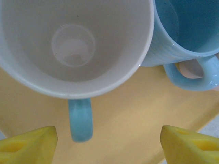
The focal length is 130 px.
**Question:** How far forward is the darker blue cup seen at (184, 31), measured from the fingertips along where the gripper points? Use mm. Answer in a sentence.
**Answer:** Only counting the approach direction, the darker blue cup seen at (184, 31) is forward of the fingertip plane by 113 mm.

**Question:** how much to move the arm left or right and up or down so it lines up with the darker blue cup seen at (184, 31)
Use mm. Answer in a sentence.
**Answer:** Aiming the tool tip at the darker blue cup seen at (184, 31) without moving forward requires 98 mm right and 57 mm up.

